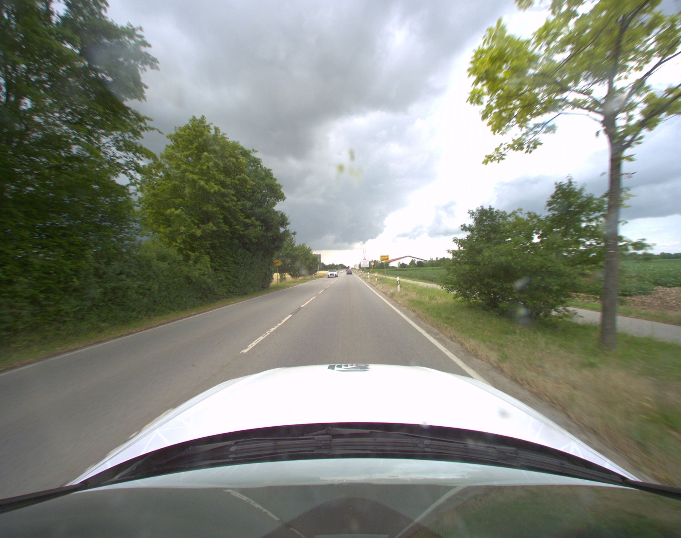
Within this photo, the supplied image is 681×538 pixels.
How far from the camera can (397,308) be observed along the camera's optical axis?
9.93 metres

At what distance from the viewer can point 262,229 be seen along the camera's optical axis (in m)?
16.9

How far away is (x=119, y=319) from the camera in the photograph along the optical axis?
8335 millimetres

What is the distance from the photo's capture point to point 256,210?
16.7 meters

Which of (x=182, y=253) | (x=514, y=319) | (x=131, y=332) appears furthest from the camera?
(x=182, y=253)

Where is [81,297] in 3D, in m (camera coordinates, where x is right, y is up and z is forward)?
(-7.50, -0.84, 7.24)

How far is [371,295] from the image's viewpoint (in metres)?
15.4

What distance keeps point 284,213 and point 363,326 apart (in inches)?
593

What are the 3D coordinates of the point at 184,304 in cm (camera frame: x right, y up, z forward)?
(-735, -166, 1163)

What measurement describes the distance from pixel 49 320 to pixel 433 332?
9994 millimetres

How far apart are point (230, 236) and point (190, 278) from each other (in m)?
3.64

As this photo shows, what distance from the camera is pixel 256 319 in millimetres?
8299

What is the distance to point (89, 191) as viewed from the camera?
737 centimetres

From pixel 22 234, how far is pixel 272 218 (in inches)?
471

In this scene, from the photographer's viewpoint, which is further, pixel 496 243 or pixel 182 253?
pixel 182 253

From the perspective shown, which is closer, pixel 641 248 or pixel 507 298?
pixel 641 248

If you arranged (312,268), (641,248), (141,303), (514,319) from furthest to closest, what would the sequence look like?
(312,268) → (141,303) → (514,319) → (641,248)

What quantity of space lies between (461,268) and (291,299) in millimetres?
9413

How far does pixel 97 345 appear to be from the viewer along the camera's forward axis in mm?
5888

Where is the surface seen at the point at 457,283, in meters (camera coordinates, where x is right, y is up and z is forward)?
(3.70, -0.53, 8.39)

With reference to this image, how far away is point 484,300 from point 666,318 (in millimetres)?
5085

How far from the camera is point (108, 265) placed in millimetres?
7908
